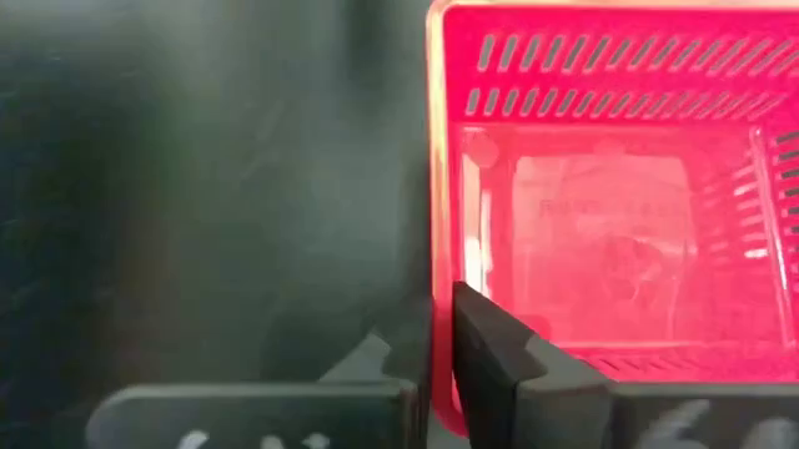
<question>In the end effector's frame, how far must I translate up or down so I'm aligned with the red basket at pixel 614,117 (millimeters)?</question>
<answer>Up 41 millimeters</answer>
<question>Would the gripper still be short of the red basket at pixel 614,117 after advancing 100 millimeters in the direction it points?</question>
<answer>No</answer>
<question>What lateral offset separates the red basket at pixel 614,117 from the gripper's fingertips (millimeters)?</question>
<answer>Right 77 millimeters</answer>
